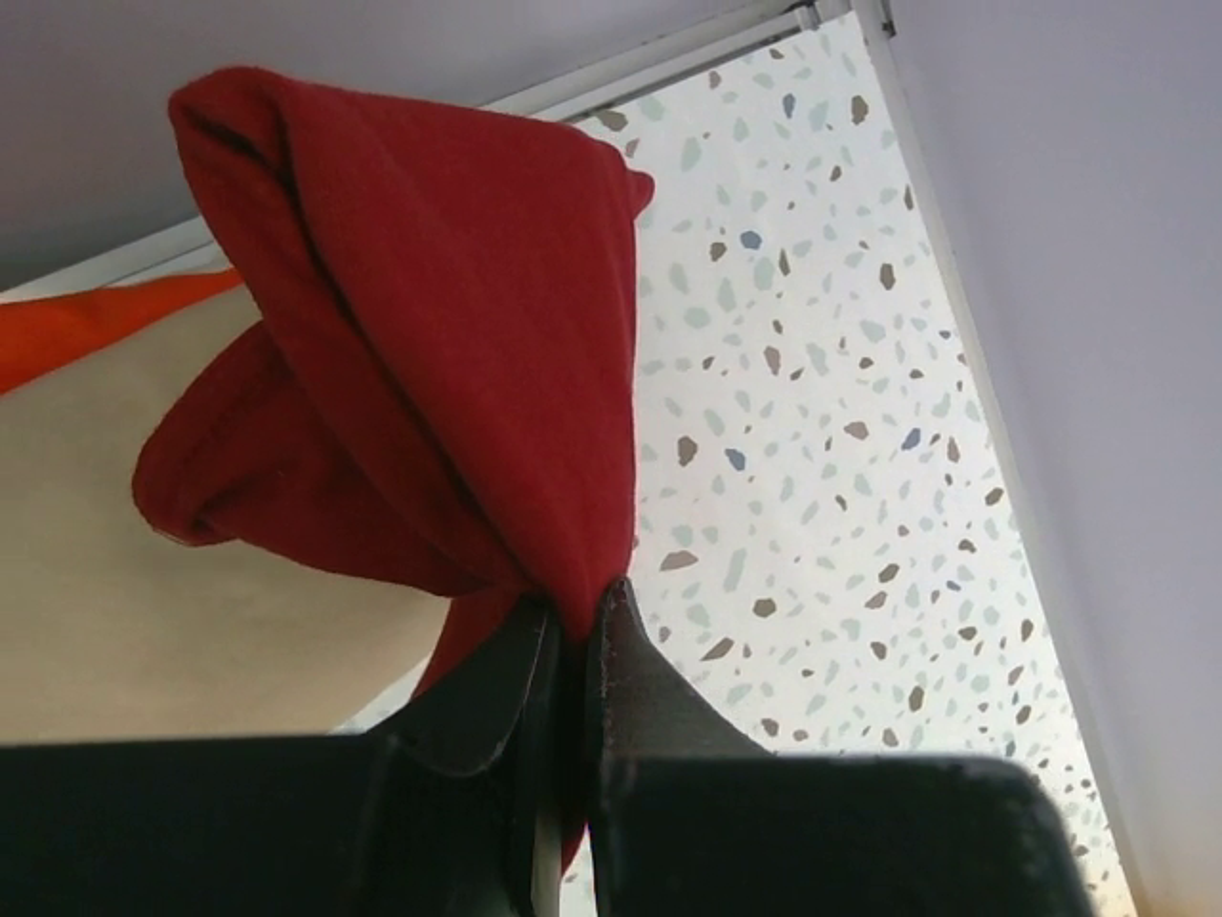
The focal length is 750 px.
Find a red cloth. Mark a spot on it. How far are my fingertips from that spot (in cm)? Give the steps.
Where the fingertips would meet: pixel (582, 587), depth ≈ 14.8 cm
Red cloth: pixel (417, 425), depth ≈ 12.7 cm
Ahead = object depth − fingertip depth = 12.7 − 14.8 = -2.1 cm
Right of the fingertips ≈ -2.7 cm
Down from the fingertips ≈ -3.1 cm
Straight-line distance = √(ahead² + right² + down²) = √((-2.1)² + (-2.7)² + (-3.1)²) = 4.6 cm
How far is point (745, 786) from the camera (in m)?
0.032
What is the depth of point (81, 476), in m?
0.284
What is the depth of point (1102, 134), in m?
0.431
